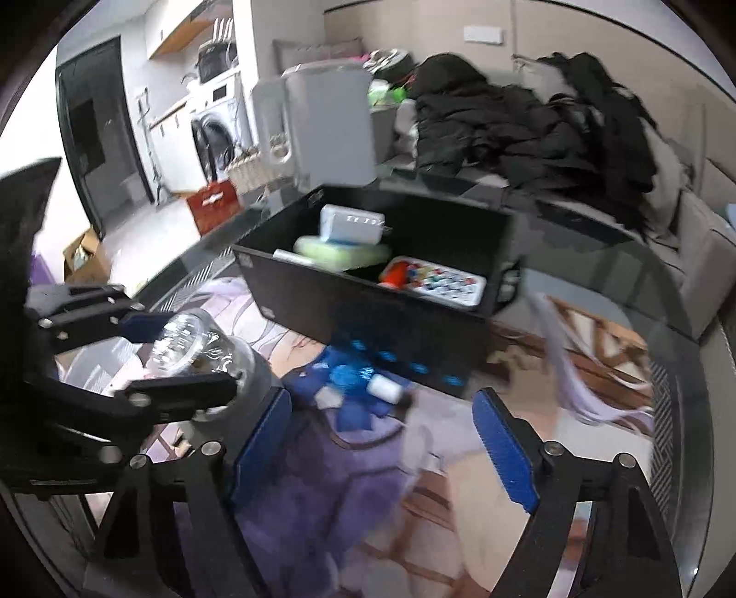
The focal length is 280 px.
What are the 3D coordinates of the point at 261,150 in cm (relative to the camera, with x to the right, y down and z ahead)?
(-19.0, -26.8, 36.4)

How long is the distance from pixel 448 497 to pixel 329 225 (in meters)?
0.197

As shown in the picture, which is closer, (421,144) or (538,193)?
(538,193)

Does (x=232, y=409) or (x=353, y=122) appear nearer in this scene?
(x=232, y=409)

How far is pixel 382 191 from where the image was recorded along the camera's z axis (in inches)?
8.54

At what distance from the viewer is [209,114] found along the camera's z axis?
3.319 feet

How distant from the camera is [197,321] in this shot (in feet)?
0.403

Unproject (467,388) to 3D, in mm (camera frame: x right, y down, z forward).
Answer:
(52, 41, 158)

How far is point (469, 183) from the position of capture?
1.423 feet

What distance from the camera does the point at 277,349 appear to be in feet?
0.657

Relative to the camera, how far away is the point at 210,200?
3.561ft

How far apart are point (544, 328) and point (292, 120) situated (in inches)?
17.09

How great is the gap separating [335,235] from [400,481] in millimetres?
171

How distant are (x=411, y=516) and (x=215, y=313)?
0.231 m

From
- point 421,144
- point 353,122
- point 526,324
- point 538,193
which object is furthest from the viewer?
point 421,144

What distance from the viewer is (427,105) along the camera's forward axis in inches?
29.43

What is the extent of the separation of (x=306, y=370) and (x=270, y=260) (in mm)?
78

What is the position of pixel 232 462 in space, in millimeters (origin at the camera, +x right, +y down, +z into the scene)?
(-42, 41, 64)

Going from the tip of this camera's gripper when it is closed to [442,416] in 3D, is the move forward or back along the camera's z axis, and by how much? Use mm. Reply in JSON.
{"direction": "forward", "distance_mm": 30}

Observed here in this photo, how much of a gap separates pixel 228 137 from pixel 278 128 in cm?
116.3

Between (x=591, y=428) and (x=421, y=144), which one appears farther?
(x=421, y=144)

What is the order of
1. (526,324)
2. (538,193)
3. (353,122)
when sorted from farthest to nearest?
(538,193) > (353,122) > (526,324)

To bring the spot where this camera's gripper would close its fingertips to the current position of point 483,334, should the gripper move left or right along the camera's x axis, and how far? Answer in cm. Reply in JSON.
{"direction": "right", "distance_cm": 4.6}

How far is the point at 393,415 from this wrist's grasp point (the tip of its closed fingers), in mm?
39

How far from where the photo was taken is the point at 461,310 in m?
0.119

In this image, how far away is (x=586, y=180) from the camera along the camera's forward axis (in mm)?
524

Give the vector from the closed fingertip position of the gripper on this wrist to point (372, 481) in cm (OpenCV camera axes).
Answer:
(-0.5, 5.2, 0.5)
